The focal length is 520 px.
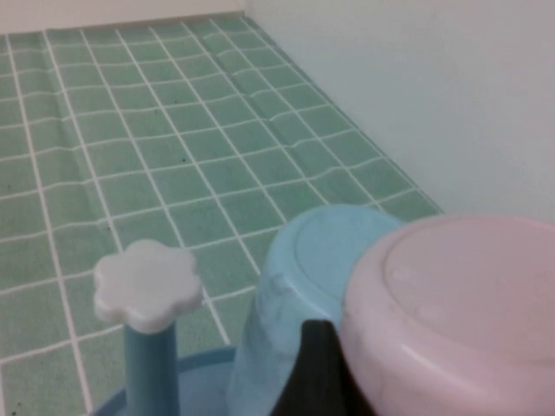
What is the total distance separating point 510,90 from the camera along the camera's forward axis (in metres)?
0.382

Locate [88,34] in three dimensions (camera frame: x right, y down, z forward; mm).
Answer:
(-223, -224, 649)

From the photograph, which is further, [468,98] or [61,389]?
[468,98]

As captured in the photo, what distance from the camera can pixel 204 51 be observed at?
64.9 cm

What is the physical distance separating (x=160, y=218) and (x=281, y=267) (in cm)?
25.1

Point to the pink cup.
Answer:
[460,321]

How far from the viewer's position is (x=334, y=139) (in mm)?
530

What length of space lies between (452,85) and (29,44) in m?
0.475

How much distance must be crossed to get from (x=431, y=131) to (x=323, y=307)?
0.331 meters

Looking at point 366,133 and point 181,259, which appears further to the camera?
point 366,133

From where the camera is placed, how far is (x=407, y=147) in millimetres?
489

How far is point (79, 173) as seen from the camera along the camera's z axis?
1.462 ft

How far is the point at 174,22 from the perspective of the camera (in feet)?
2.307

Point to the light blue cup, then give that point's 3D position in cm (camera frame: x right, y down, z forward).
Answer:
(303, 278), at (1.1, 2.1, 17.6)

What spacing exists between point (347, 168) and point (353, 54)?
12.7 cm

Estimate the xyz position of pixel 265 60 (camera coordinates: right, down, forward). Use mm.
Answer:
(-6, -192, 648)

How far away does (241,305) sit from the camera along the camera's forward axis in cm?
35.8

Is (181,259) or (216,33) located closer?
(181,259)

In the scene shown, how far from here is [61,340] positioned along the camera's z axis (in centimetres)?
32.2
